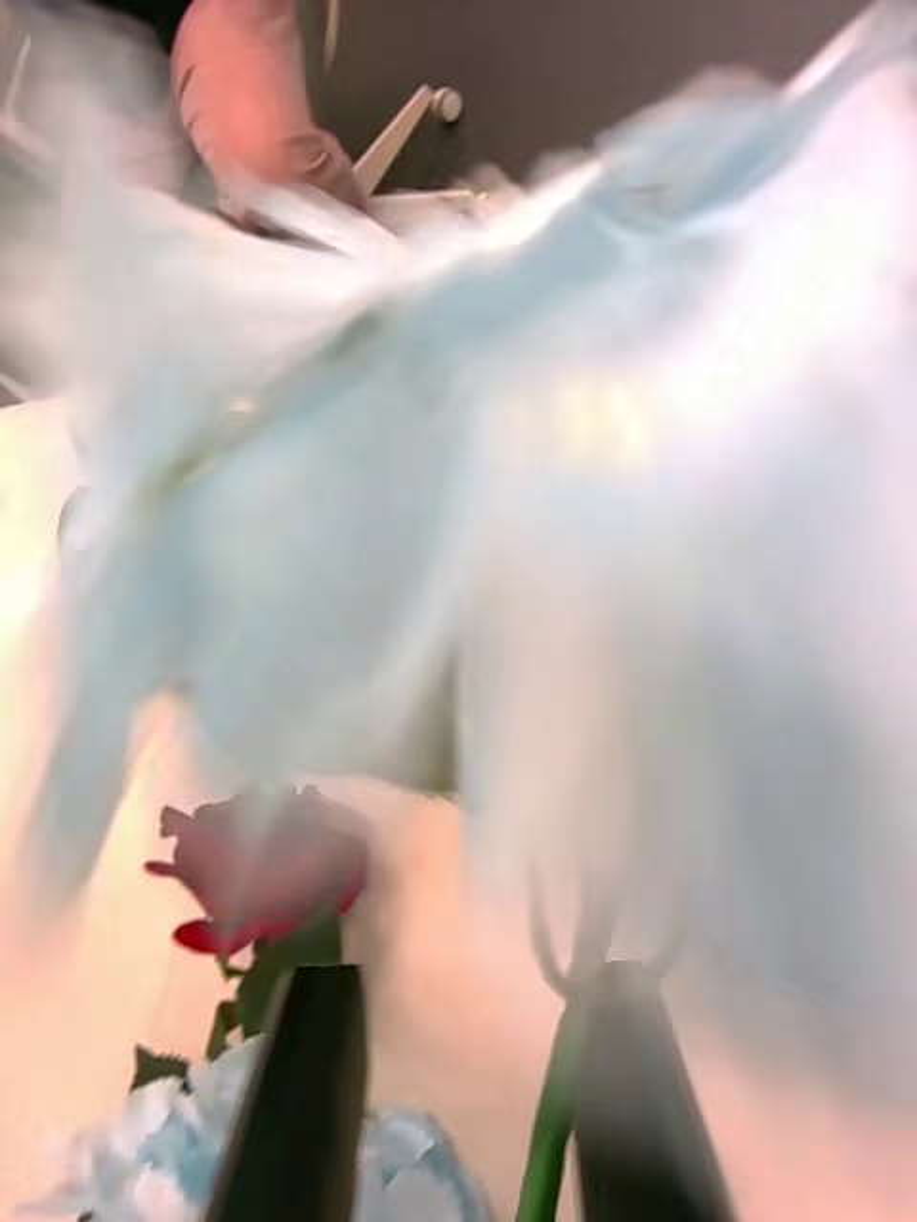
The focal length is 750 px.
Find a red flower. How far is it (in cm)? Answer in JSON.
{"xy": [276, 892], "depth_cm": 30.8}
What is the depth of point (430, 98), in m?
1.665
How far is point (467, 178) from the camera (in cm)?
159.0
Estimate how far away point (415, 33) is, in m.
1.865
